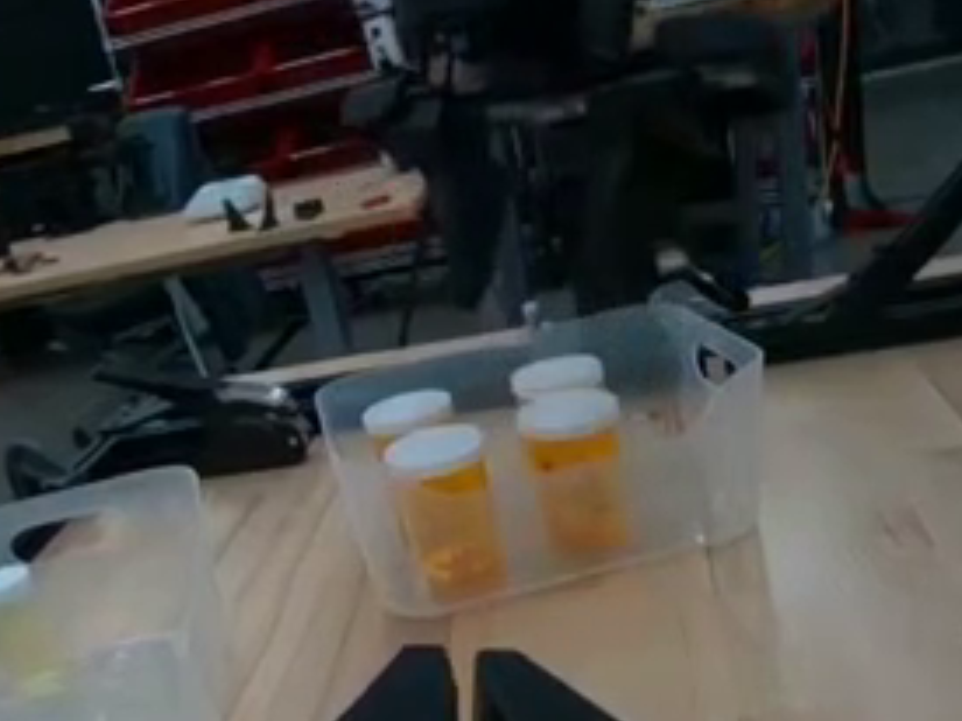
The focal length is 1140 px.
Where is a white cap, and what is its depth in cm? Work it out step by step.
Pixel: (442, 449)
Opposite edges: (385, 462), (481, 443)
Apparent size = sqrt((481 - 385)^2 + (462 - 443)^2) = 98 px
Physical size: about 4.4 cm
Distance = focal length * physical size / apparent size = 1140 * 4.4 / 98 = 51.2 cm
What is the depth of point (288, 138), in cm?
351.7
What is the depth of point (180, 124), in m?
3.168
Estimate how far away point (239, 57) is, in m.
3.668
